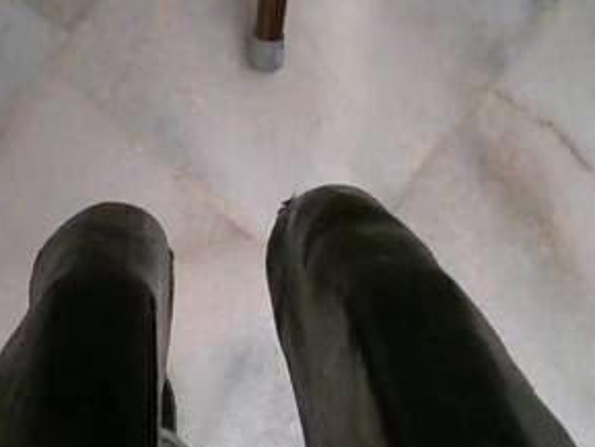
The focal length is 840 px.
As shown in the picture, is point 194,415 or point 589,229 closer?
point 194,415

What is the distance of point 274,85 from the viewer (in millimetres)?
667

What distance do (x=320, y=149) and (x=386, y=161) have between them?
5.4 cm

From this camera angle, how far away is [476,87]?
704 mm

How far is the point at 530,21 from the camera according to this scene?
0.720m

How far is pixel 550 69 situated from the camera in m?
0.720

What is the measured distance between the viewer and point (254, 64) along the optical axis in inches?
26.17

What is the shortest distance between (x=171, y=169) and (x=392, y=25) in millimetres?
210

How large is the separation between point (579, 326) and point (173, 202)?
0.343 metres

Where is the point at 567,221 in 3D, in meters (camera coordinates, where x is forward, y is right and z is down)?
(0.711, 0.212, 0.001)

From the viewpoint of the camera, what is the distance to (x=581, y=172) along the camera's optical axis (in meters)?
0.717

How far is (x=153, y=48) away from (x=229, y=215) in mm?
142

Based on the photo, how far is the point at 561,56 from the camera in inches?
28.47

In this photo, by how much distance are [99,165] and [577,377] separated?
420 millimetres

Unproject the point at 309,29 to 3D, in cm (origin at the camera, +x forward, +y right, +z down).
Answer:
(67.8, 0.7, -15.0)

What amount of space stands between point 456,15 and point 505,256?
0.643 feet

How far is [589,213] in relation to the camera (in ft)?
2.347

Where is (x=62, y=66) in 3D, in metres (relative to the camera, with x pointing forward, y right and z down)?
(0.632, -0.182, -0.121)

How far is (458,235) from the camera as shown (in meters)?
0.690
